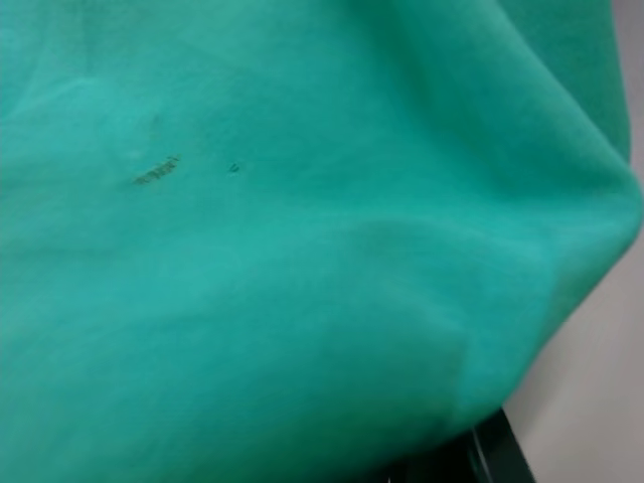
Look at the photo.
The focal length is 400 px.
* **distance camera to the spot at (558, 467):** 3.8in
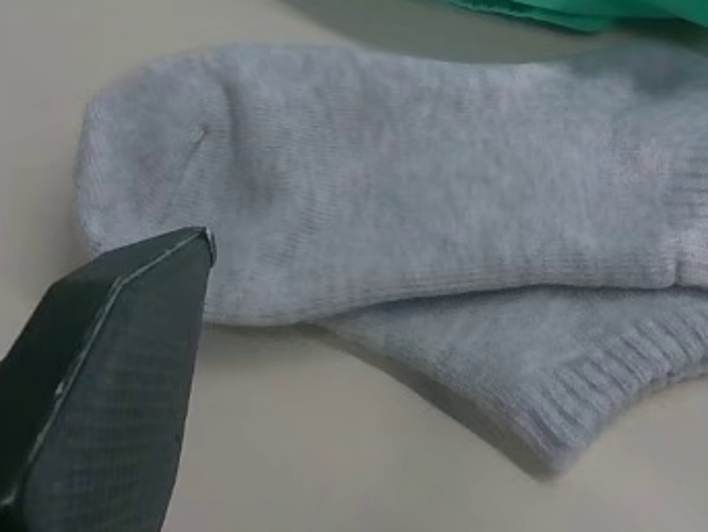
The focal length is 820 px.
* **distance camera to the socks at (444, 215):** 7.3in
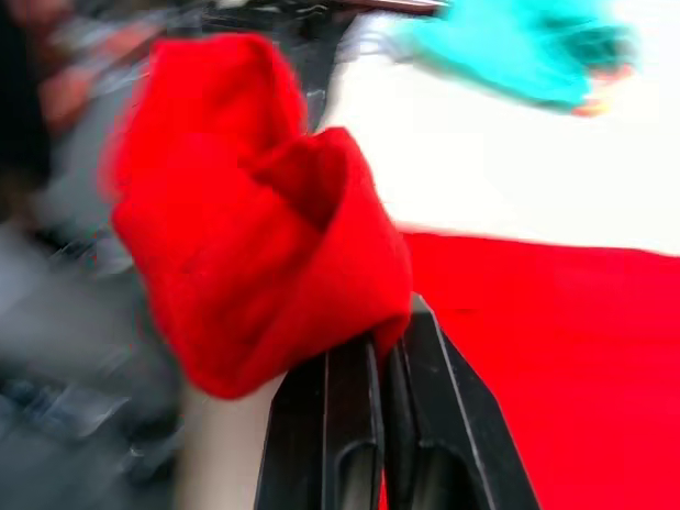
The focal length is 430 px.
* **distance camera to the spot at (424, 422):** 2.3in
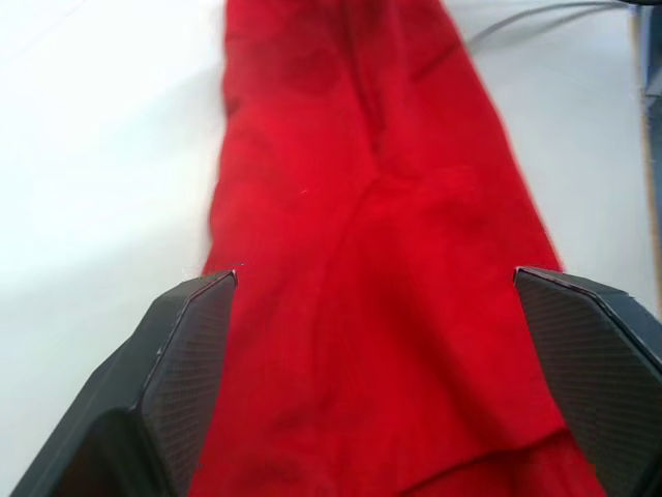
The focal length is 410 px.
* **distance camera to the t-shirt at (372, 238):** 7.6in
